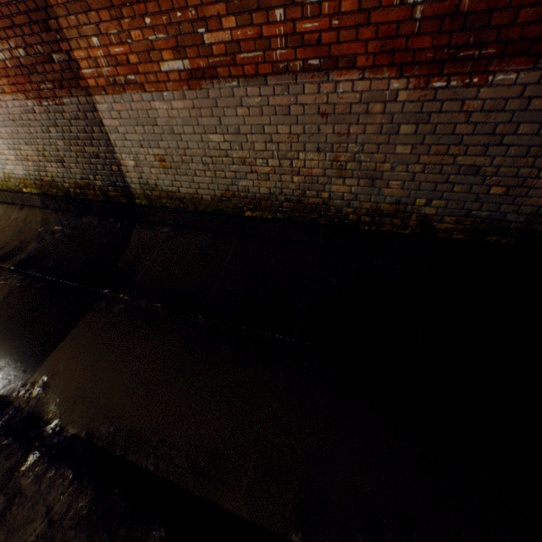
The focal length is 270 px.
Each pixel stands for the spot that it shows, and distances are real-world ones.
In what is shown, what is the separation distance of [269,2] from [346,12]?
668 mm

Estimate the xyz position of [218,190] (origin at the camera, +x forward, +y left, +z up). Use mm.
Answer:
(3848, 739, 1136)

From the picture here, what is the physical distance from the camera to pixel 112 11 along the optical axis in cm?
278

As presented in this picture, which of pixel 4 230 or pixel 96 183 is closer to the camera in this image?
pixel 96 183

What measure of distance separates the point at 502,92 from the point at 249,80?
7.39ft

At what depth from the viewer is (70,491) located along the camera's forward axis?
2084mm

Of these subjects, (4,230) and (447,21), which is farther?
(4,230)

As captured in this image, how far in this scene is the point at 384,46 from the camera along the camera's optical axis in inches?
89.4

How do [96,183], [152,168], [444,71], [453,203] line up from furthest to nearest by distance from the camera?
[96,183]
[152,168]
[453,203]
[444,71]

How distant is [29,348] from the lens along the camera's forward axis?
132 inches

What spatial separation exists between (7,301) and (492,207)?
6.48 metres

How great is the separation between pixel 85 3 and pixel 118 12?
40 centimetres

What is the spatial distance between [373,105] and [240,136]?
1478mm

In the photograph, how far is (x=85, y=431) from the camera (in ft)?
8.34

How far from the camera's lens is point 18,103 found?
4090 mm

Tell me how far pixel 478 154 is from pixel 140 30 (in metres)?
3.61

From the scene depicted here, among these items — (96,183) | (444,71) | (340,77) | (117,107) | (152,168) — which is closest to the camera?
(444,71)

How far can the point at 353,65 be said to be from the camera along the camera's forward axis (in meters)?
2.43

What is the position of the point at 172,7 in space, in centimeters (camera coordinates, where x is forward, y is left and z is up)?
(258, 94, 252)

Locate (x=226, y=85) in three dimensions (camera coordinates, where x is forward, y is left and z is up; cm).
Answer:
(291, 48, 199)

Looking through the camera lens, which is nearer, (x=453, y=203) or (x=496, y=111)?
(x=496, y=111)

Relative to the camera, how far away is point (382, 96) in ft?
8.21

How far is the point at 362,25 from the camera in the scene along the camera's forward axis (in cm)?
223
